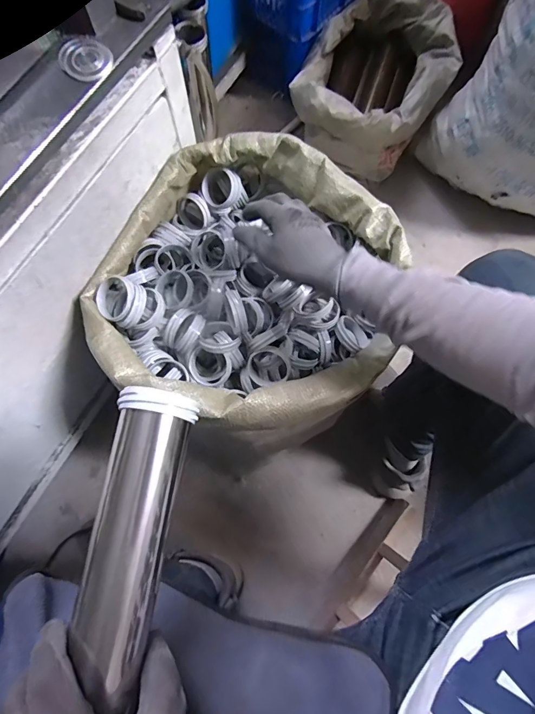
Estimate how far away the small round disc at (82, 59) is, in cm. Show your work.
Endpoints: (57, 59), (113, 59)
Real size: about 6.0 cm
Size in pixels = 113 - 57 = 56 px
Focal length: about 400 px
Distance from the camera = focal length * real size / size in pixels = 400 * 6.0 / 56 = 42.9 cm
